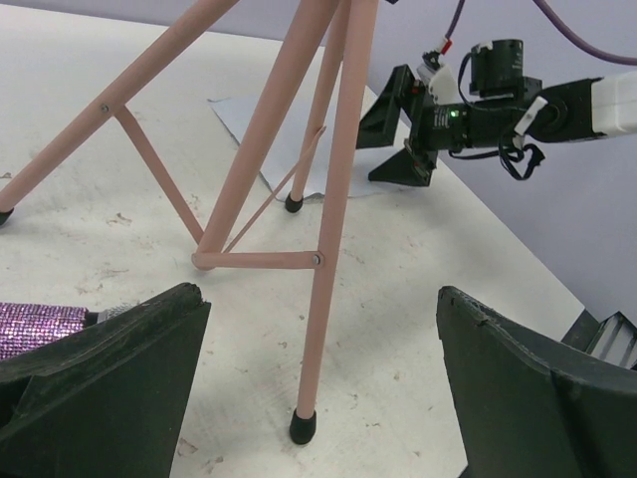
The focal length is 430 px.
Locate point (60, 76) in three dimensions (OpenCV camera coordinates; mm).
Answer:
(-284, -179, 482)

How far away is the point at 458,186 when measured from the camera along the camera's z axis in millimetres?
747

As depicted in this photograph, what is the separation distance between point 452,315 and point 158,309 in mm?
84

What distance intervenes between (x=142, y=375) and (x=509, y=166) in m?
0.48

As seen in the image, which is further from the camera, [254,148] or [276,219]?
[276,219]

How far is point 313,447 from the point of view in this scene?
0.33 meters

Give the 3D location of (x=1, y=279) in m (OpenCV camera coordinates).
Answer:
(-0.228, 0.029, 0.314)

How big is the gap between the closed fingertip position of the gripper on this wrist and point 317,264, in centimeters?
11.0

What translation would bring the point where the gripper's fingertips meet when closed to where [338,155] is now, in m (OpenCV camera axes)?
(0.011, -0.064, 0.089)

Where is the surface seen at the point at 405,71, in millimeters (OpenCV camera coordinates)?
(106, -202, 518)

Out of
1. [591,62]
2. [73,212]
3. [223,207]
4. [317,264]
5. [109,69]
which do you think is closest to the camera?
[317,264]

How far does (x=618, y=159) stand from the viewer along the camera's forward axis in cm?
64.6

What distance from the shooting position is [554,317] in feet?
2.00

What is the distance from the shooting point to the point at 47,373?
73mm

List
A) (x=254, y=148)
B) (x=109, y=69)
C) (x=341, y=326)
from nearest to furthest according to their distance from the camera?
(x=254, y=148) < (x=341, y=326) < (x=109, y=69)

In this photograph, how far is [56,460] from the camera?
0.07 m

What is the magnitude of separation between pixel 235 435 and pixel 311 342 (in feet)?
0.32

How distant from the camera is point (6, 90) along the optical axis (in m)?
0.43

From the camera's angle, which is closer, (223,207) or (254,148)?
(254,148)

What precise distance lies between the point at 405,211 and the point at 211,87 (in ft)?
1.06

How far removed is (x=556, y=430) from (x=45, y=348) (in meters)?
0.10

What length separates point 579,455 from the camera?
60 millimetres

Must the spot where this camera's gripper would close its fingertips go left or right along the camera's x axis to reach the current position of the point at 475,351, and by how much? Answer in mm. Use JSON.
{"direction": "right", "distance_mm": 39}

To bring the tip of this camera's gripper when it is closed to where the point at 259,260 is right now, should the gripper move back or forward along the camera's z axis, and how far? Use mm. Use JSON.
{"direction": "forward", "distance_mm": 147}

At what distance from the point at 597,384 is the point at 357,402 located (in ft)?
1.10

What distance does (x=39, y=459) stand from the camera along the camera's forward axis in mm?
69

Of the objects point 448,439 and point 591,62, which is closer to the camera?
point 448,439
